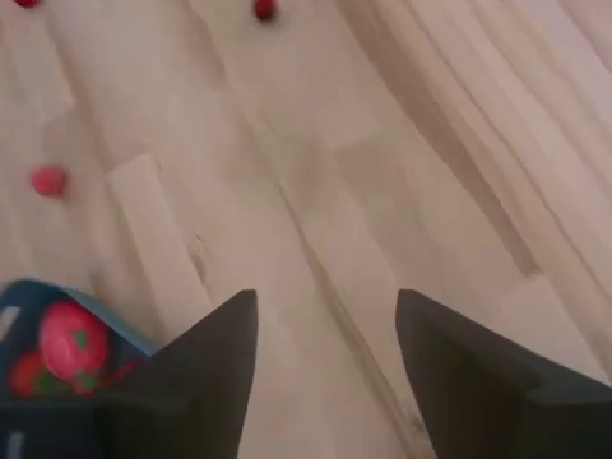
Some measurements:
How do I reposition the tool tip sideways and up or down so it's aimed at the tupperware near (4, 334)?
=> 23.9 centimetres left, 13.3 centimetres down
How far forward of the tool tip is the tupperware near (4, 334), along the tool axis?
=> 17.8 centimetres
